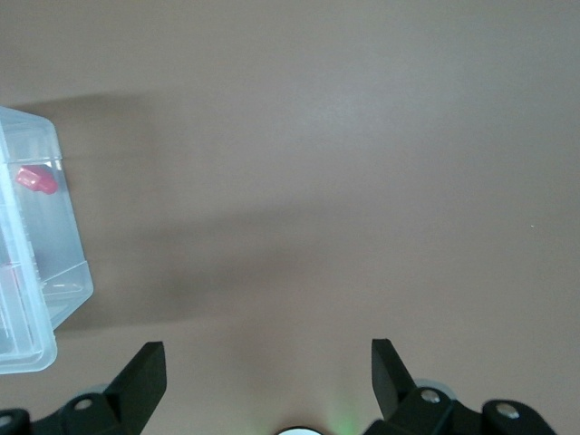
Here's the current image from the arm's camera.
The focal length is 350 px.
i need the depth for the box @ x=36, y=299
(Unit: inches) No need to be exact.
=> It's about 18 in away.
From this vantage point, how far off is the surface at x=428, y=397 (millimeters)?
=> That's 106 mm.
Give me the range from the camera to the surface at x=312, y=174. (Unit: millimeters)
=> Estimated at 605 mm.
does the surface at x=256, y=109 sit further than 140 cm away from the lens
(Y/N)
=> N
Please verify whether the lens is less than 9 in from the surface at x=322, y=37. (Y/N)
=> N
